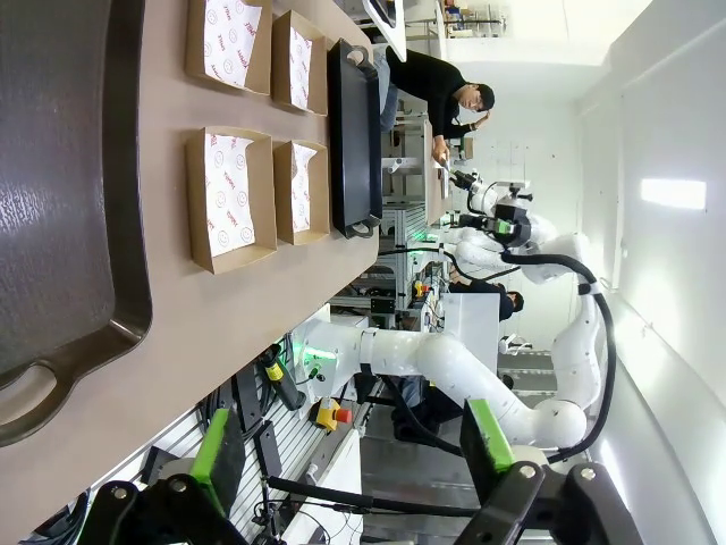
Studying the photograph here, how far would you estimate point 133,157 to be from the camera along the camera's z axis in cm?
27.1

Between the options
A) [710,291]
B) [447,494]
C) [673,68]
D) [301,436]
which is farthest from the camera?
[447,494]

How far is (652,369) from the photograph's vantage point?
261.1 cm

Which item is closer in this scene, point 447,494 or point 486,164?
point 447,494

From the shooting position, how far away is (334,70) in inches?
27.50

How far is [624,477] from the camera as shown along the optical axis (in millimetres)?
2775

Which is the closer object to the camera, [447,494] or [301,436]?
[301,436]

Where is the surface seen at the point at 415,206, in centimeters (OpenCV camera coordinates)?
(33.5, -44.6, 252.5)

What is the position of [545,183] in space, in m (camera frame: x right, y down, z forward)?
(2.213, -1.138, 4.541)

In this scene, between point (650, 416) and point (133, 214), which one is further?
point (650, 416)

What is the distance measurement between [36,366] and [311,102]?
22.32 inches

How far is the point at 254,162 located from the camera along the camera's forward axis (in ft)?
1.559

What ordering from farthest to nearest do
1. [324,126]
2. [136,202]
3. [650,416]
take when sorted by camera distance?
1. [650,416]
2. [324,126]
3. [136,202]

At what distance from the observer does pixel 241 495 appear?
28.16 inches

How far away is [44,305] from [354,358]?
79.6cm

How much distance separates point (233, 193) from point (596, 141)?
4610 millimetres

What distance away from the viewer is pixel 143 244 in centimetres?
28.8

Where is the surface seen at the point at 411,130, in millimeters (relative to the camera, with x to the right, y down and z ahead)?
(494, -1487, 3939)

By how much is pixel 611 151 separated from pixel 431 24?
2.194 metres

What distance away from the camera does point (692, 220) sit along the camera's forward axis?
2.098 meters

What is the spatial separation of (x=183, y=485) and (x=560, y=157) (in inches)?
202.54

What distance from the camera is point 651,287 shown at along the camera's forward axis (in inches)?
107.89

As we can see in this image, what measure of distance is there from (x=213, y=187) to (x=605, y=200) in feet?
14.307
